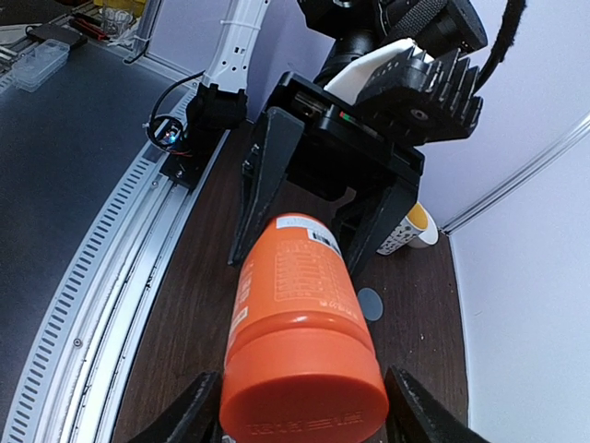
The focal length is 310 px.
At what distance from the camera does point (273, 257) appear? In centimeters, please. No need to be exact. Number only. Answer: 12
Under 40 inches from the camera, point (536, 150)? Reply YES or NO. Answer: YES
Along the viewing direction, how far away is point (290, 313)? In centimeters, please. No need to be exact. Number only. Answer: 9
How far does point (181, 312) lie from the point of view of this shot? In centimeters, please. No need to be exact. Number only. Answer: 39
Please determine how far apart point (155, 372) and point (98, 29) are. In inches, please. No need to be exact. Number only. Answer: 30
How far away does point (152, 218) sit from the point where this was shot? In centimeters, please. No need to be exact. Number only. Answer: 44
